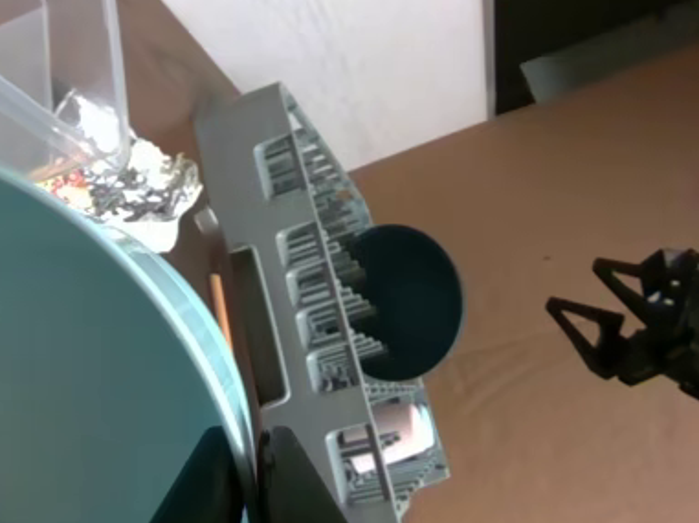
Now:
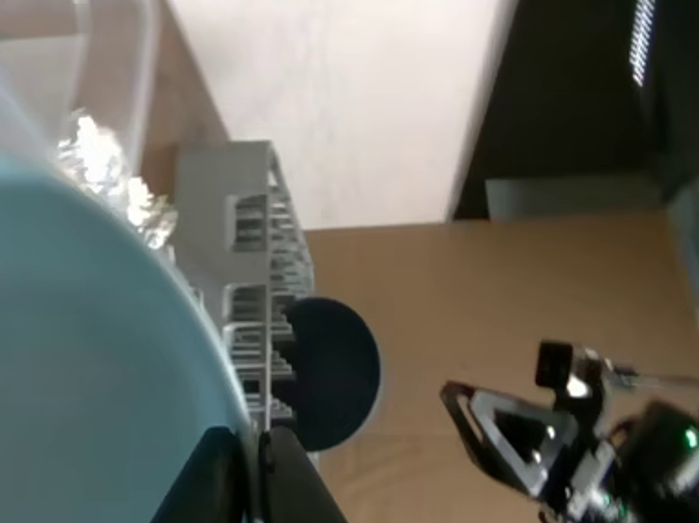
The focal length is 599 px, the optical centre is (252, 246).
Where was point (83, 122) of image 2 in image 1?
[80, 100]
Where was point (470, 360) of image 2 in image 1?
[553, 251]
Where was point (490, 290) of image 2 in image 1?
[555, 175]
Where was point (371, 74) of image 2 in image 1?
out of view
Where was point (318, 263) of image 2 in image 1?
[367, 195]
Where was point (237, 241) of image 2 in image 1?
[275, 190]
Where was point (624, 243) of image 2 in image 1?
[688, 84]
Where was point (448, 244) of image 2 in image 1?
[499, 141]
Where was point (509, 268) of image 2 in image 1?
[568, 147]
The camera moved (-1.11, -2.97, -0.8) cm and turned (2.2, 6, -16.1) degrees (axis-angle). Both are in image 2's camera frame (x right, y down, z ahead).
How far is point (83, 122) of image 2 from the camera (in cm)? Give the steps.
In image 1: (80, 100)
Lens distortion: small
Without the rotation = (80, 100) rotated by (-2.2, -6, 16.1) degrees = (59, 68)
Parallax in y = 68 - 122 = -54 px
Pixels from centre = 68 - 246 = -178 px
Depth = (focal length * move down - pixels from centre * move ahead) / parallax = (599 * (-2.97) - (-178) * (-0.8)) / (-54) = (-1779.03 - 142.4) / (-54) = -1921.43 / (-54) = 35.6 cm
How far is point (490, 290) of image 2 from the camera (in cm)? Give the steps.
In image 1: (555, 175)
Lens distortion: small
Without the rotation = (555, 175) rotated by (-2.2, -6, 16.1) degrees = (484, 275)
Parallax in y = 275 - 290 = -15 px
Pixels from centre = 275 - 246 = 29 px
Depth = (focal length * move down - pixels from centre * move ahead) / parallax = (599 * (-2.97) - 29 * (-0.8)) / (-15) = (-1779.03 - (-23.2)) / (-15) = -1755.83 / (-15) = 117.1 cm
